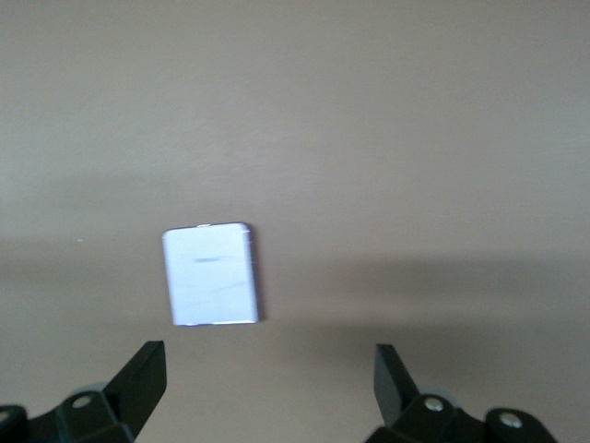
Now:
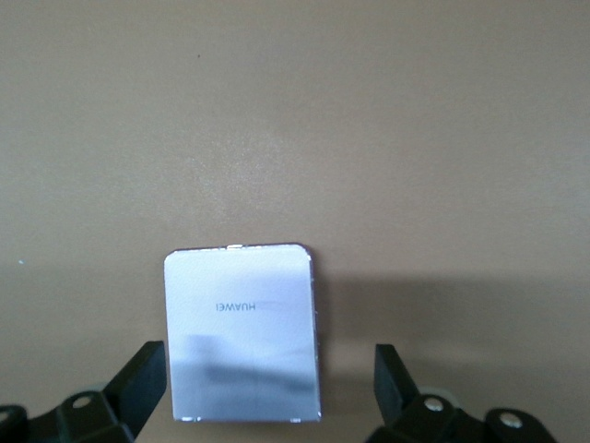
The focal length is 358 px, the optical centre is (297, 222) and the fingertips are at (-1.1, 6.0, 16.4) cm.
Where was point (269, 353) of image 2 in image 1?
[225, 286]
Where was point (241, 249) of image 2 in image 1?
[208, 227]
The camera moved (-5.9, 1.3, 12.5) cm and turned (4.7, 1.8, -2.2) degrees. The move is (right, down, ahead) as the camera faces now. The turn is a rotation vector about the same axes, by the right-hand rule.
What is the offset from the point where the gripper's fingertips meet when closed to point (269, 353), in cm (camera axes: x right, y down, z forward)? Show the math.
In image 1: (225, 286)
Lens distortion: small
Corrected for the turn = (225, 286) rotated by (-4.7, -1.8, 2.2) degrees = (209, 314)
Disparity in x = 209 - 269 = -60 px
Pixels from centre = 209 - 297 = -88 px
Depth = (focal length × move right - pixels from centre × move ahead) / disparity = (358 × (-5.9) - (-88) × 12.5) / (-60) = (-2112.2 - (-1100)) / (-60) = -1012.2 / (-60) = 16.9 cm
Right of the camera = (x - centre x) × depth / focal length = (269 - 297) × 16.9 / 358 = -1.3 cm
Down from the camera = (y - centre y) × depth / focal length = (353 - 222) × 16.9 / 358 = 6.2 cm
From the fingertips = (right, down, depth) - fingertips = (-1.3, 6.2, 16.9) - (-1.1, 6.0, 16.4) = (-0.2, 0.2, 0.5) cm
Between the fingers? yes
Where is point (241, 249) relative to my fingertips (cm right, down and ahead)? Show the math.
In image 1: (208, 227)
Lens distortion: small
Corrected for the turn = (208, 227) rotated by (-4.7, -1.8, 2.2) degrees = (195, 253)
Disparity in x = 195 - 241 = -46 px
Pixels from centre = 195 - 297 = -102 px
Depth = (focal length × move right - pixels from centre × move ahead) / disparity = (358 × (-5.9) - (-102) × 12.5) / (-46) = (-2112.2 - (-1275)) / (-46) = -837.2 / (-46) = 18.2 cm
Right of the camera = (x - centre x) × depth / focal length = (241 - 297) × 18.2 / 358 = -2.8 cm
Down from the camera = (y - centre y) × depth / focal length = (249 - 222) × 18.2 / 358 = 1.4 cm
From the fingertips = (right, down, depth) - fingertips = (-2.8, 1.4, 18.2) - (-1.1, 6.0, 16.4) = (-1.7, -4.6, 1.8) cm
Between the fingers? no
